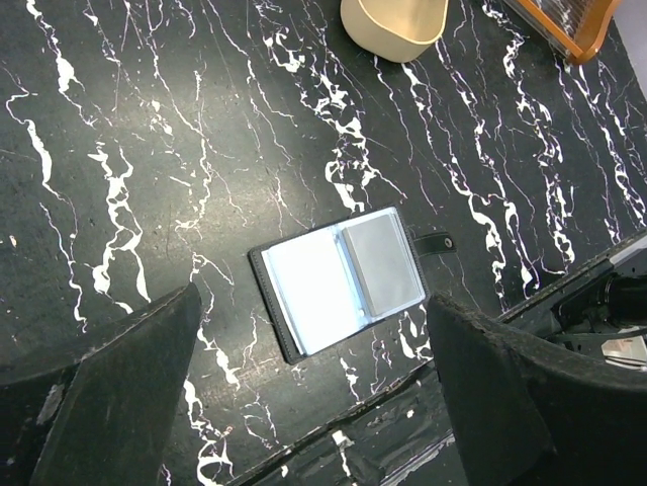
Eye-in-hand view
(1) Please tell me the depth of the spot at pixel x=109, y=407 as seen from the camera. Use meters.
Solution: 0.08 m
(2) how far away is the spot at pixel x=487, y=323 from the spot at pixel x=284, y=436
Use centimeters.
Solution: 27 cm
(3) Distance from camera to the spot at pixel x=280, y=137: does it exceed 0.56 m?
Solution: Nope
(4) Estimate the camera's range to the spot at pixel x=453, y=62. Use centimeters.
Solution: 45 cm
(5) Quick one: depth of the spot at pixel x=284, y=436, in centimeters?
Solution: 33 cm
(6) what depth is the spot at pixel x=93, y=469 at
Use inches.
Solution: 3 in
